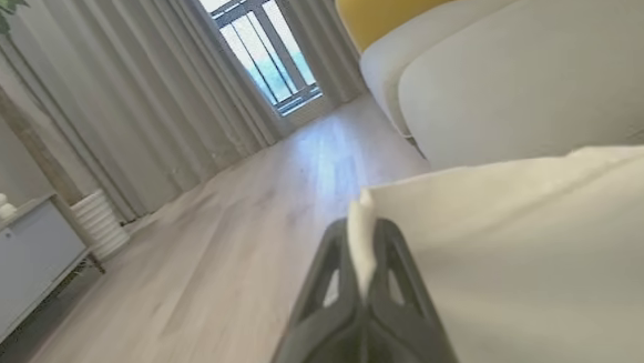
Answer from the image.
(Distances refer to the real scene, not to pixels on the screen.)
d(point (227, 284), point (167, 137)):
2.30 metres
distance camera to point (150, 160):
3.90 metres
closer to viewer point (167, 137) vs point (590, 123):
Point (590, 123)
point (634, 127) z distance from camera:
0.53 metres
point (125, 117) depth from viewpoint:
3.82 metres
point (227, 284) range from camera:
1.79 metres
